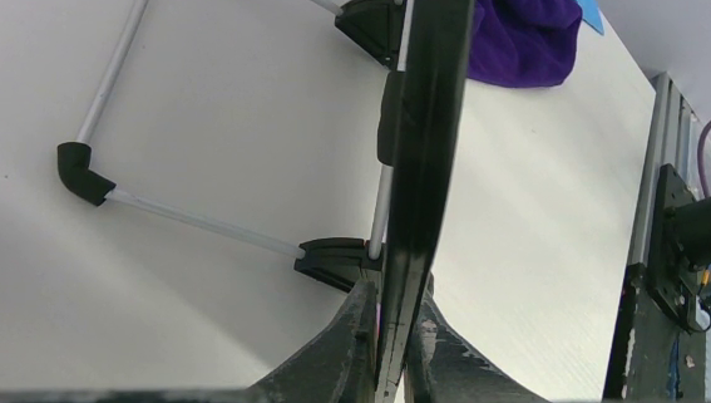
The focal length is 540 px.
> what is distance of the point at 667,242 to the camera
19.6 in
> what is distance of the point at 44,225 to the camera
7.8 in
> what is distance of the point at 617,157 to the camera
20.6 in
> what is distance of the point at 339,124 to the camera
12.0 in
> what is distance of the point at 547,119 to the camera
18.0 in
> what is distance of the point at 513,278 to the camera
13.8 in
